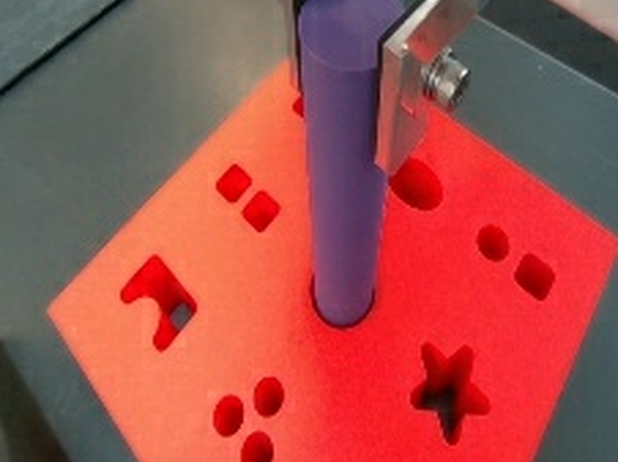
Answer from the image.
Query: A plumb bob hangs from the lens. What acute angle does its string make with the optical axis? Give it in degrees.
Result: 30 deg
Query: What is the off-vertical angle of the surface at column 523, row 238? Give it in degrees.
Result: 90 deg
